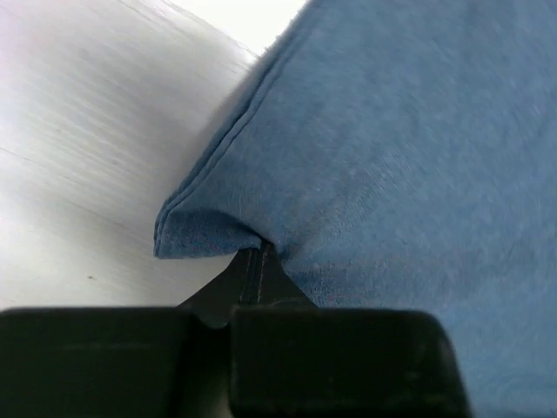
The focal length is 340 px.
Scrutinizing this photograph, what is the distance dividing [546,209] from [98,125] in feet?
0.648

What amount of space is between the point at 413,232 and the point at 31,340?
0.496 feet

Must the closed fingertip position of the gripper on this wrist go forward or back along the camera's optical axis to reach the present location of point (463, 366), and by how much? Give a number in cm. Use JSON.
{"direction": "forward", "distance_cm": 5.6}

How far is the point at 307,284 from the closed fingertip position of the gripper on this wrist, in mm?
29

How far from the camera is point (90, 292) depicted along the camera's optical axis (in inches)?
5.74

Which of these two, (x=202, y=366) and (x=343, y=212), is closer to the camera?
(x=202, y=366)

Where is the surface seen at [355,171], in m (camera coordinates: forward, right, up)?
(0.139, 0.034, 0.016)

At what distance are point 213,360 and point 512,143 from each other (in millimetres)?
152

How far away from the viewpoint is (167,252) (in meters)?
0.142

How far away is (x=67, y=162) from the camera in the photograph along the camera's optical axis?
0.121 meters

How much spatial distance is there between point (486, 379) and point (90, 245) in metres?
0.242

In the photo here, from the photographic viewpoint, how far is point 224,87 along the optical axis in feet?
0.389

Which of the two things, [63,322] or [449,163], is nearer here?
[63,322]

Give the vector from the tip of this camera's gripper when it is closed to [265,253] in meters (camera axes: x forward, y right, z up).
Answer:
(-0.023, 0.003, 0.001)

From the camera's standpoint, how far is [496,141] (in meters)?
0.142

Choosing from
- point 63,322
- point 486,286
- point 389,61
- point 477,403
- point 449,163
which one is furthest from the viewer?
point 477,403

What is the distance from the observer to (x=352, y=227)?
5.87 inches

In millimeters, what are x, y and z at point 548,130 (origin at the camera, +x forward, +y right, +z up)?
(141, 115, 34)

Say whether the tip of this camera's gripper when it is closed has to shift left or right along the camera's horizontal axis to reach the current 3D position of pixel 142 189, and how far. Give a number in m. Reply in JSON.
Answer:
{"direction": "left", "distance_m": 0.044}

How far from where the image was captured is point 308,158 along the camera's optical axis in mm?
134

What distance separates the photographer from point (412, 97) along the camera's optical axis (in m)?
0.129

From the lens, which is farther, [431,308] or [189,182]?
[431,308]

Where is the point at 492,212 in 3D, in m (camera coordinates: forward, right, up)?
(0.158, 0.103, 0.000)

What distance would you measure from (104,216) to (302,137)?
83 millimetres

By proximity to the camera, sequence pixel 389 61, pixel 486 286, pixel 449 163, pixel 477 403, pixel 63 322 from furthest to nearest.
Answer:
1. pixel 477 403
2. pixel 486 286
3. pixel 449 163
4. pixel 389 61
5. pixel 63 322

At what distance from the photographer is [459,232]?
160 mm
